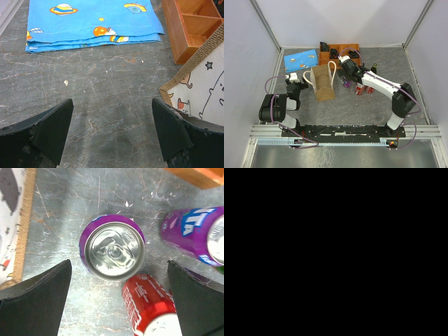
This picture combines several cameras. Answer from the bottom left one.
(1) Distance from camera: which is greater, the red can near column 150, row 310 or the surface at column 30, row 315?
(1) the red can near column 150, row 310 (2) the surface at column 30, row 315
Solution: (1)
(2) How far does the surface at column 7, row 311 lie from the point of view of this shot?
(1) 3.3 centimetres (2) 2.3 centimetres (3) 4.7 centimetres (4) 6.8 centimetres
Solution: (4)
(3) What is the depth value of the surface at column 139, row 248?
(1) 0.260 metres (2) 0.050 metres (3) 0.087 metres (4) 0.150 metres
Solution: (4)
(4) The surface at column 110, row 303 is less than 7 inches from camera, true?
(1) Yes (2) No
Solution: (2)
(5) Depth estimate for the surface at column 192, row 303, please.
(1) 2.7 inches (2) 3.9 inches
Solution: (2)
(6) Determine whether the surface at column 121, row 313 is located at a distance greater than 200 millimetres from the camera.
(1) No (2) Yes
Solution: (2)
